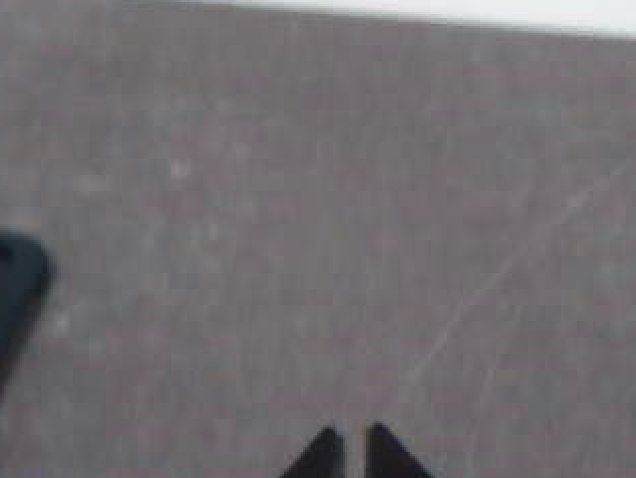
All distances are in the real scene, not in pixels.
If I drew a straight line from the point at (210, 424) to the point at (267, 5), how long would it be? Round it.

17 inches

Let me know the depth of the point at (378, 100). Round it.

22 inches

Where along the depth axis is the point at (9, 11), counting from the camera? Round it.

25 inches

